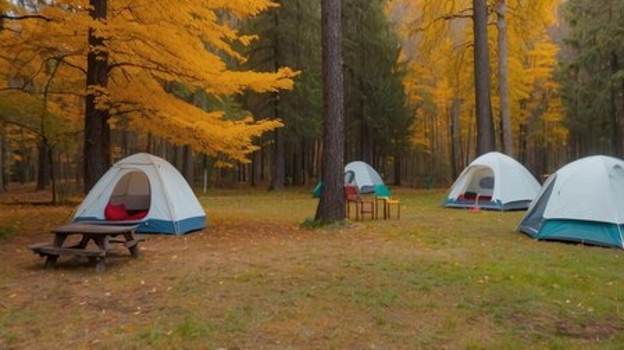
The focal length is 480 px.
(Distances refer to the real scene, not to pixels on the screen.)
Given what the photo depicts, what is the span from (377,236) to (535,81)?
2365 cm

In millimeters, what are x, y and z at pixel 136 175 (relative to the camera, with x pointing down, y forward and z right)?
(9, 11595, -4161)

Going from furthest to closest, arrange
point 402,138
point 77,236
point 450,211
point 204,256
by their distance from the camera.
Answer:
point 402,138
point 450,211
point 77,236
point 204,256

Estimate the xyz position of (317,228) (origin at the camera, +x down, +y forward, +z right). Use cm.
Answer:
(113, 1024, 13)

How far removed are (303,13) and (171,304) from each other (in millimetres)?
19436

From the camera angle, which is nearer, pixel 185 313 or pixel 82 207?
pixel 185 313

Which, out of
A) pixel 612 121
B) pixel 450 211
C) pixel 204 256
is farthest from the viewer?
pixel 612 121

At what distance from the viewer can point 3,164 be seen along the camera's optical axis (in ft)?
84.0

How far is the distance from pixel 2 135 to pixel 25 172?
56.7 ft

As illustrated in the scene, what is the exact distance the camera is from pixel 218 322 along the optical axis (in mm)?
4331

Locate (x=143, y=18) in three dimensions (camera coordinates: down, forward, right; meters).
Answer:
(-3.61, 11.13, -3.87)

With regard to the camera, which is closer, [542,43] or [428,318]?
[428,318]

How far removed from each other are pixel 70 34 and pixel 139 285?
23.3 feet

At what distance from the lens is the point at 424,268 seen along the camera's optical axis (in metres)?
6.37

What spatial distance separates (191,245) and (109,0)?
259 inches

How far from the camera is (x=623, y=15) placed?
17344 mm

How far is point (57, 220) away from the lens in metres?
12.0

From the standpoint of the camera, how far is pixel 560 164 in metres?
37.9

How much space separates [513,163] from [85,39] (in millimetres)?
12099

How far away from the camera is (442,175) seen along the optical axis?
38234 millimetres

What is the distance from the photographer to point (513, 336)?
398cm

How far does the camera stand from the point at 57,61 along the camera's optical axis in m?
11.5

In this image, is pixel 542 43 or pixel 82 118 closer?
pixel 82 118
